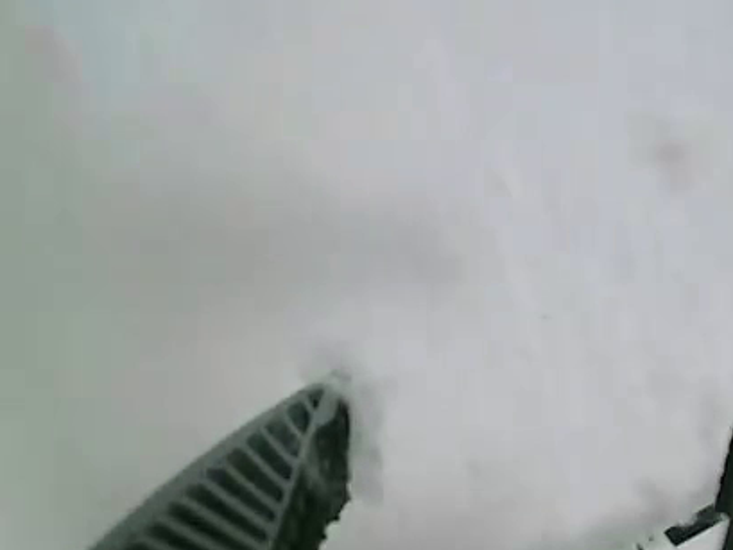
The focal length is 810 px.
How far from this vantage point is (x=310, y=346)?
0.659 ft

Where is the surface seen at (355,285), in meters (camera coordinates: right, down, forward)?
(-0.003, 0.003, 0.197)

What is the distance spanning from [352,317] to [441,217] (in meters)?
0.033

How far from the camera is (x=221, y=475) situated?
101 millimetres

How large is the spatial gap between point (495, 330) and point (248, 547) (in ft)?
0.366

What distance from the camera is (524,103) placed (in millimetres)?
181

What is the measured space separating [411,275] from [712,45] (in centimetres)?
8.3

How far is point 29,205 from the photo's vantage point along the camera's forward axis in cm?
19.9

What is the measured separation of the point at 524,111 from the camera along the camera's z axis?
181mm

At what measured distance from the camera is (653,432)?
193 mm

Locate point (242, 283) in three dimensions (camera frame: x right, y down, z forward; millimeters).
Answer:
(-30, 2, 200)

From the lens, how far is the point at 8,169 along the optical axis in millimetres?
197

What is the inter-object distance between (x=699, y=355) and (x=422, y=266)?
67 millimetres

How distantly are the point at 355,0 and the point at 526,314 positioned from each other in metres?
0.082

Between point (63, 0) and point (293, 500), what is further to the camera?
point (63, 0)

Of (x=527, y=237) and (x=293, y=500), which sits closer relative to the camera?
(x=293, y=500)

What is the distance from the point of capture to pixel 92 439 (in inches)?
8.44

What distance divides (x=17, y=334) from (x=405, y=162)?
10.7cm

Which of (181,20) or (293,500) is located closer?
(293,500)

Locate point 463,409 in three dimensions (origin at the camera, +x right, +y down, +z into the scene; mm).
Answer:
(24, 33, 199)

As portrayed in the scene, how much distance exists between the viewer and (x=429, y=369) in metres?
0.198
